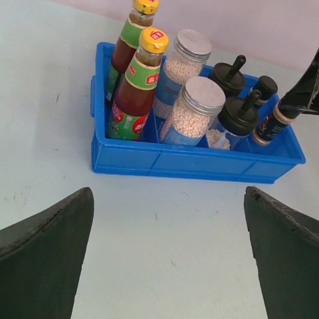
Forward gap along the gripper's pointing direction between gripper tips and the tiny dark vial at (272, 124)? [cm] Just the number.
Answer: 27.3
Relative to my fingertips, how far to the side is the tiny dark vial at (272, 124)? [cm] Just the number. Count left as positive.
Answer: -17.3
